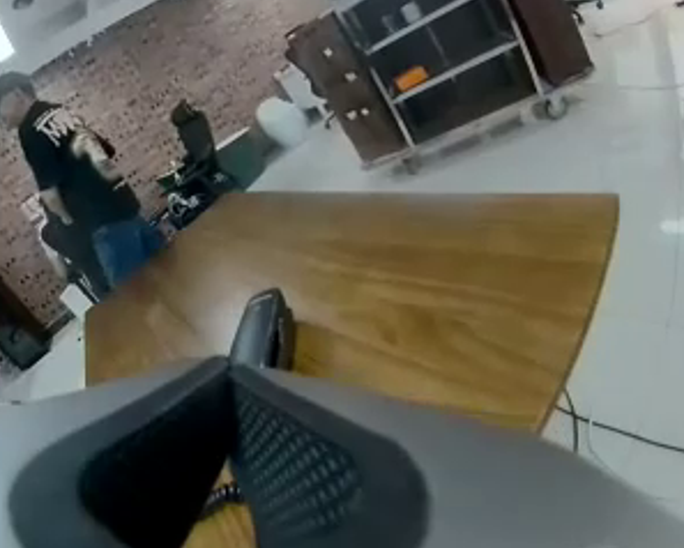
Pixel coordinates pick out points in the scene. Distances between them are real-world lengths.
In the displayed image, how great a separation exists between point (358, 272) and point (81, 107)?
11.678 feet

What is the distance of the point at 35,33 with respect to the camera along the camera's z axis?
1875 millimetres

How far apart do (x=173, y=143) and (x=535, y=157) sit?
3.20 m

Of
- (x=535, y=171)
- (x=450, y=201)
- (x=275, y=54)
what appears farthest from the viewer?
(x=275, y=54)

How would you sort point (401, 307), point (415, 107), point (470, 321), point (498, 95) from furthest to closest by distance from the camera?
point (415, 107) → point (498, 95) → point (401, 307) → point (470, 321)

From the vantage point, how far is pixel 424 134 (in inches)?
70.77

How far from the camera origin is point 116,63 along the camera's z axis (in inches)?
99.64

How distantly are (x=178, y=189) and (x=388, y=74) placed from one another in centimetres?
151.3

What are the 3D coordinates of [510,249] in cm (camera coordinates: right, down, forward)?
(16.1, -1.8, 34.0)

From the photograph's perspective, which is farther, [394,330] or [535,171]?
[535,171]

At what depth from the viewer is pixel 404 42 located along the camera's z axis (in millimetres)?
1713

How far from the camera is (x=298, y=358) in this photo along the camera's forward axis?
1.208 feet

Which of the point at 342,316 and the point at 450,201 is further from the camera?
the point at 450,201

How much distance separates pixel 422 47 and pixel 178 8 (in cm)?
294.7

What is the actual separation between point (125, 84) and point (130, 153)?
2.469 feet

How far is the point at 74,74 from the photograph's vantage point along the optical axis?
229.7 centimetres

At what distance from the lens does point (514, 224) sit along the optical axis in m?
0.36

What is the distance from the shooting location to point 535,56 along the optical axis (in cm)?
140.9

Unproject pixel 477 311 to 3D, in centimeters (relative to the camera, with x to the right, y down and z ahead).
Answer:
(11.6, 3.4, 31.3)

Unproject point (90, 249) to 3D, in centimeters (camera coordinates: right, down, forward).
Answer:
(-128.1, -7.2, 148.9)

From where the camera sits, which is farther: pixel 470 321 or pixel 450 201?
pixel 450 201

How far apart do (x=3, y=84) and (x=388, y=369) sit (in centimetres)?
158.5

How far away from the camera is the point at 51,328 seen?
2.71 meters
